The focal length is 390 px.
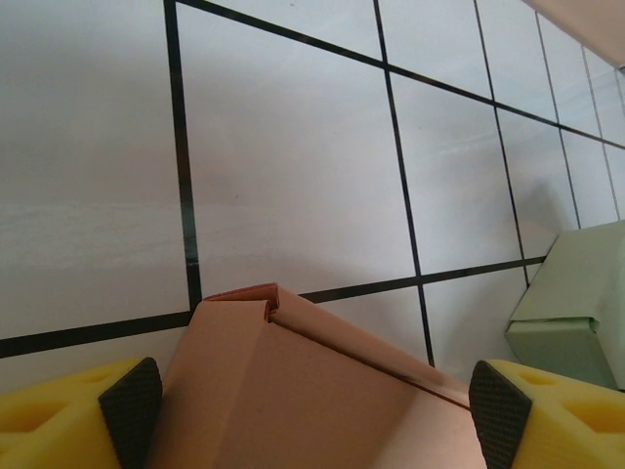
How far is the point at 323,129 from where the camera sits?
0.15 m

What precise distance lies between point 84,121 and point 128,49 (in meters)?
0.03

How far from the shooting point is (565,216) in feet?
0.92

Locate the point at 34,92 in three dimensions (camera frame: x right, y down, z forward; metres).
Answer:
(-0.068, -0.035, 0.094)

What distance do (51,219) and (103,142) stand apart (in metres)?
0.02

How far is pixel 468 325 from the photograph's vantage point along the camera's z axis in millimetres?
186

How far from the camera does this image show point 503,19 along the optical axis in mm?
269

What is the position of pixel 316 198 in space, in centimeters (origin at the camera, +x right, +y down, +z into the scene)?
(0.2, -1.4, 14.2)

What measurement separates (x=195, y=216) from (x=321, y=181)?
0.168 feet

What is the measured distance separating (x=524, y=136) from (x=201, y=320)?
9.84 inches

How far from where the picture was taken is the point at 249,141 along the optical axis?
0.13 meters

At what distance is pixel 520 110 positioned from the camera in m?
0.26

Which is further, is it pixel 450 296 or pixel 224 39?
pixel 450 296

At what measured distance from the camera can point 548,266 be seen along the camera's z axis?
236mm

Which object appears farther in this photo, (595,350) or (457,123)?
(457,123)

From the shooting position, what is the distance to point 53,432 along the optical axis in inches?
2.40

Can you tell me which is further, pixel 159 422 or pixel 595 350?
pixel 595 350
